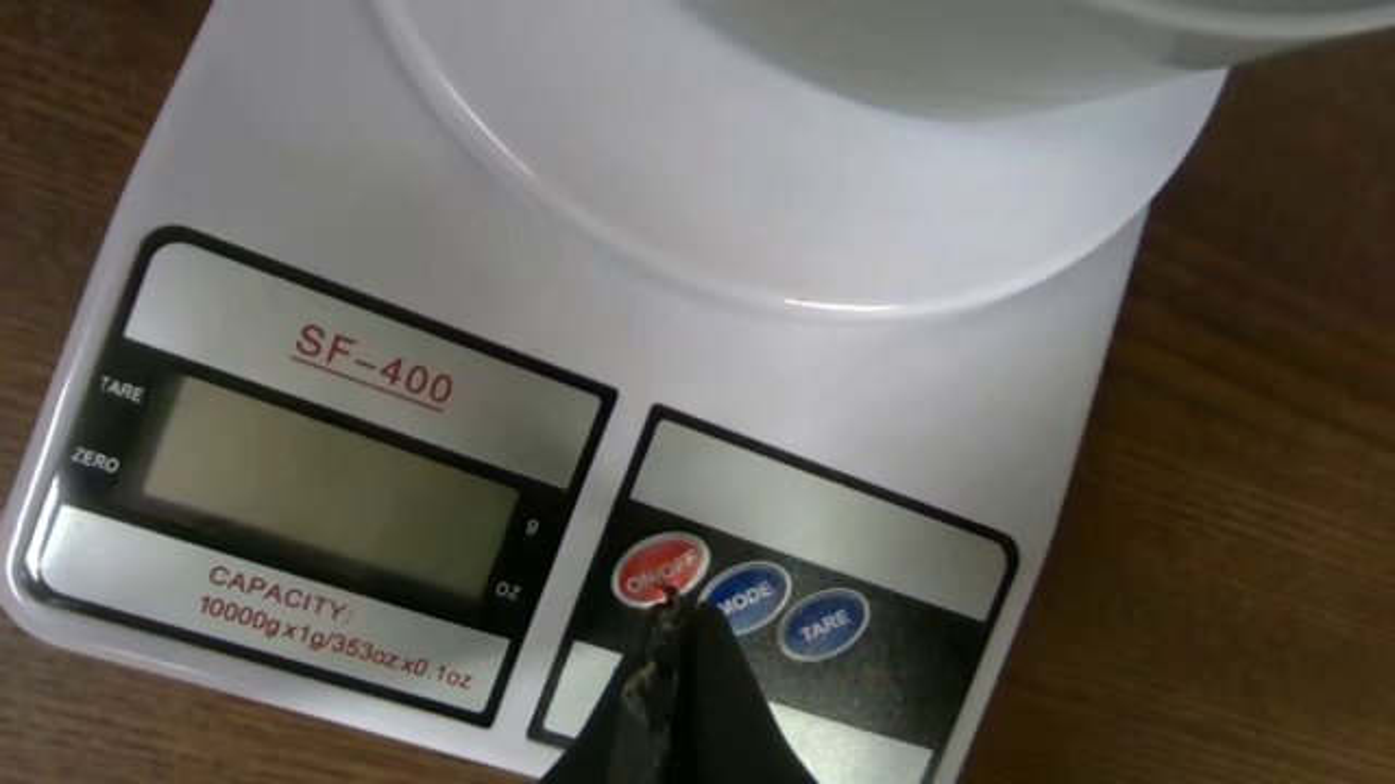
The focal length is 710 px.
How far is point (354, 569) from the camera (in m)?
0.105
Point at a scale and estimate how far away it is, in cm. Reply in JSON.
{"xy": [487, 382], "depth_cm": 10.6}
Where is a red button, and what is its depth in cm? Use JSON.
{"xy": [670, 556], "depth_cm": 11.2}
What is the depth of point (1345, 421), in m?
0.164
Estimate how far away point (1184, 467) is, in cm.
15.5
